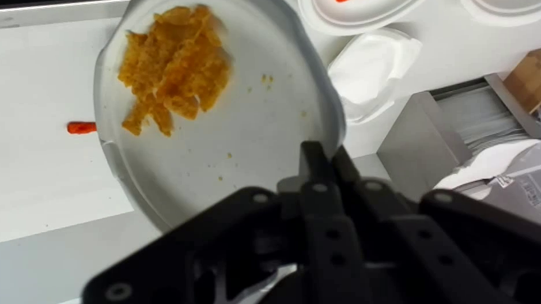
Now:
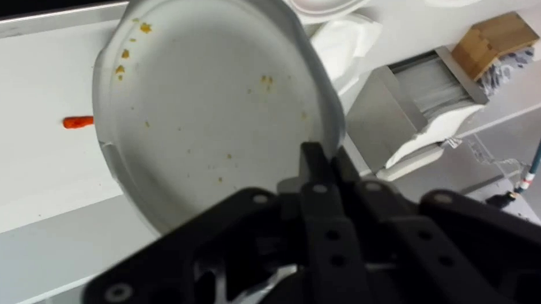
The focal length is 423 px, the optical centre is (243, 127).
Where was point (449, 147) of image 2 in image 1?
[498, 186]
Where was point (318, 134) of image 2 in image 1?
moved
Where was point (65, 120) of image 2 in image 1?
[69, 125]
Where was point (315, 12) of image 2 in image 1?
[344, 23]
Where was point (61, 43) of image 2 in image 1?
[63, 39]
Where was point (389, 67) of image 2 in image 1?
[430, 93]
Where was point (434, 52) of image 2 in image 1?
[483, 80]
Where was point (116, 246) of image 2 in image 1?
hidden
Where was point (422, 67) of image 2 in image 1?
[469, 95]
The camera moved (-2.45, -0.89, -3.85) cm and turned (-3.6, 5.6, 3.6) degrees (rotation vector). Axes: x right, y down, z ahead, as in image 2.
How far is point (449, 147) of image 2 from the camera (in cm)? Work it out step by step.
Match in image 1: (498, 186)
Lens distortion: small
With the camera's turn undone = (498, 186) rotated by (3.6, -5.6, -3.6) degrees = (446, 143)
Disparity in y = 143 - 147 = -4 px, too small to triangulate
Depth ≈ 86.9 cm
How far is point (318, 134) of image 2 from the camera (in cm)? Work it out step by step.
Match in image 1: it moved, so can't triangulate
Depth ≈ 16.7 cm
